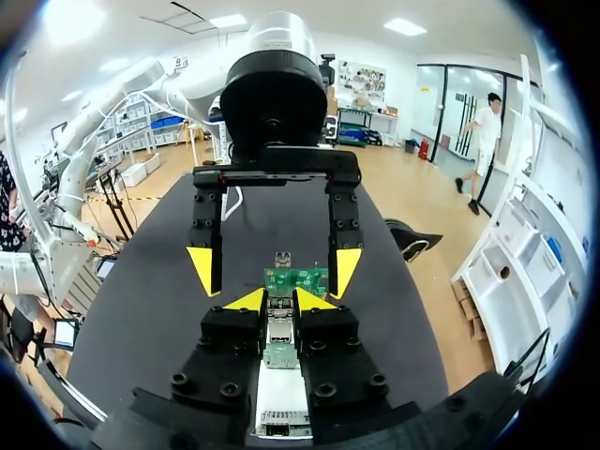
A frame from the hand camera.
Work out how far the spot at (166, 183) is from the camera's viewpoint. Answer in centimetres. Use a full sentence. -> Seen from the camera, the spot at (166, 183) lies at a depth of 235.5 centimetres.
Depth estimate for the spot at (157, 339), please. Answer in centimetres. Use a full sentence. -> The spot at (157, 339) has a depth from the camera of 22.7 centimetres.
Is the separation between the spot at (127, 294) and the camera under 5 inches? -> No
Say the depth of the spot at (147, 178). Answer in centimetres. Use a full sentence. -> In camera coordinates, the spot at (147, 178) has a depth of 253.7 centimetres.
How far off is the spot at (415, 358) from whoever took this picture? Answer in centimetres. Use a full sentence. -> The spot at (415, 358) lies at roughly 20.5 centimetres from the camera.
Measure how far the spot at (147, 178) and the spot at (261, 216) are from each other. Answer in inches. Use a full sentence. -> In the real scene, the spot at (147, 178) and the spot at (261, 216) are separated by 119.4 inches, point to point.
